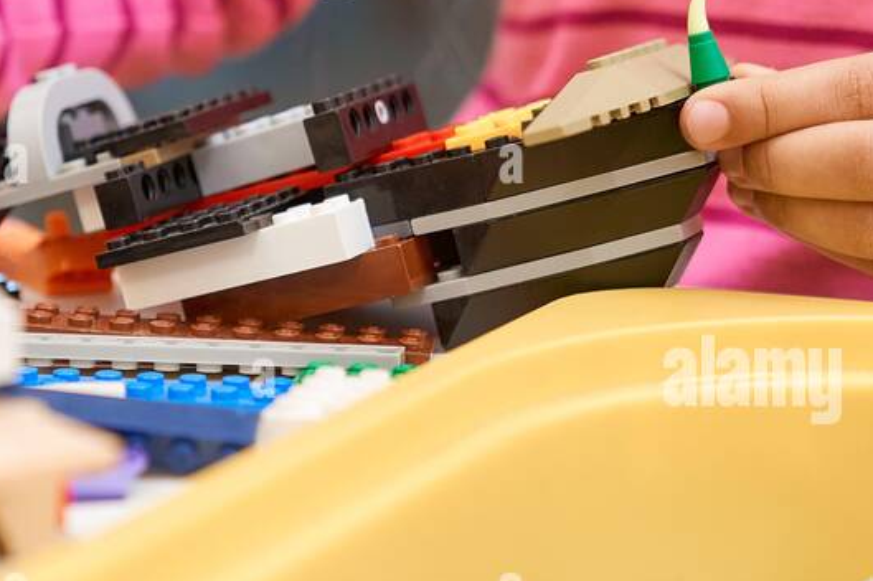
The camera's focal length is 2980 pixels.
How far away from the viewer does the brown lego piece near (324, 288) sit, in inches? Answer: The distance from the camera to the brown lego piece near (324, 288) is 26.3 in.
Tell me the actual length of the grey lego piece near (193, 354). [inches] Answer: The length of the grey lego piece near (193, 354) is about 3.3 in.
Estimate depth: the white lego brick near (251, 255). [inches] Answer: The range from the camera to the white lego brick near (251, 255) is 26.1 in.
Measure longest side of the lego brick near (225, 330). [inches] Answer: The real-world length of the lego brick near (225, 330) comes to approximately 3.5 in.
